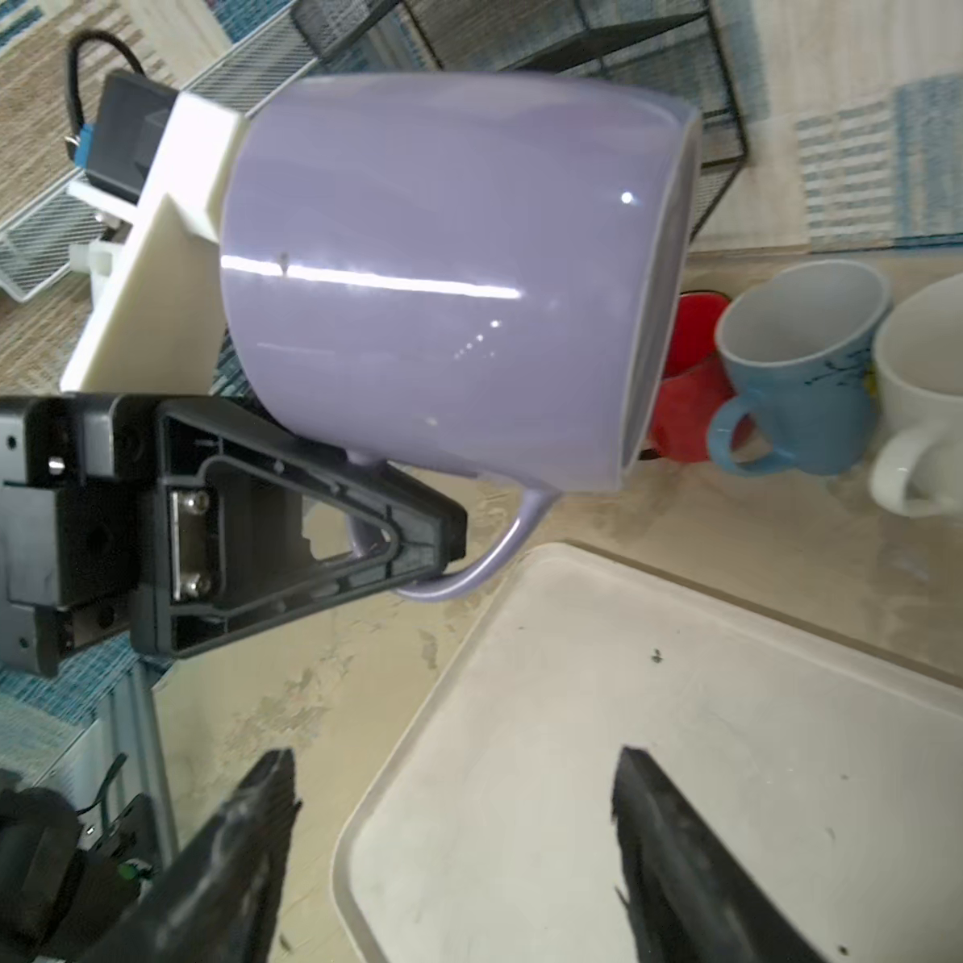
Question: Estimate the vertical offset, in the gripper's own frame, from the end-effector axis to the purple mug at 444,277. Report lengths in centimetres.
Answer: 7.4 up

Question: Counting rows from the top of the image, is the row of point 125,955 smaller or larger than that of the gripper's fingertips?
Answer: larger

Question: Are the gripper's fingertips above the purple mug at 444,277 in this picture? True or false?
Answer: false

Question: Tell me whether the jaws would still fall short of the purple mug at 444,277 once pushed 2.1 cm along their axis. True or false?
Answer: true

